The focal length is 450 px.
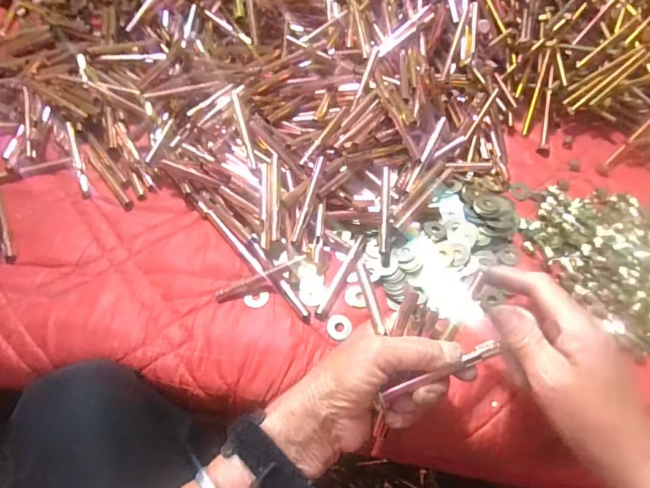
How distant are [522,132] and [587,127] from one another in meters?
0.08

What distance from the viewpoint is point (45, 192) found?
46.0 cm

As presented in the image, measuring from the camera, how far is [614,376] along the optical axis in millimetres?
262

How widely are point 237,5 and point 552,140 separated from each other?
406 mm

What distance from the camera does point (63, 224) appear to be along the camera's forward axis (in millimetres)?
435

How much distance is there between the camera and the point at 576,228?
43.6 cm

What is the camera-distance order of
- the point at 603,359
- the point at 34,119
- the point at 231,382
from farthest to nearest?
1. the point at 34,119
2. the point at 231,382
3. the point at 603,359

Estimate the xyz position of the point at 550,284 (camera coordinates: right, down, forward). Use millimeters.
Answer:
(150, 27, 297)

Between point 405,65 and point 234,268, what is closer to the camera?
point 234,268

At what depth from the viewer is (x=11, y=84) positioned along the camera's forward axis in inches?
19.73

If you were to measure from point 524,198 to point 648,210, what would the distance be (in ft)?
0.41

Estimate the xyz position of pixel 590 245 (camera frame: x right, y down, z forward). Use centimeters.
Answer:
(24.9, 0.1, 42.0)

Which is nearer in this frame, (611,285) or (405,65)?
(611,285)

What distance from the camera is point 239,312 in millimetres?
400

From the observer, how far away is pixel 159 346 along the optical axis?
15.02 inches

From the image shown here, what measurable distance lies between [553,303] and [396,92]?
0.29 m

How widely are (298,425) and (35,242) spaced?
316 mm

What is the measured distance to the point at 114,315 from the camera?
0.39 metres

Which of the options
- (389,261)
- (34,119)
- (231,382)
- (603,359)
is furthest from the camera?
(34,119)

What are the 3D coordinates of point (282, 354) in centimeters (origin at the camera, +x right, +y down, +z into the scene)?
(-3.6, 9.3, 37.9)

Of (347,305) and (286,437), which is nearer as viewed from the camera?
(286,437)

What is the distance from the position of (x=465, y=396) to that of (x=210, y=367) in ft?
0.70

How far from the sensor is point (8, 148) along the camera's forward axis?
0.47 meters
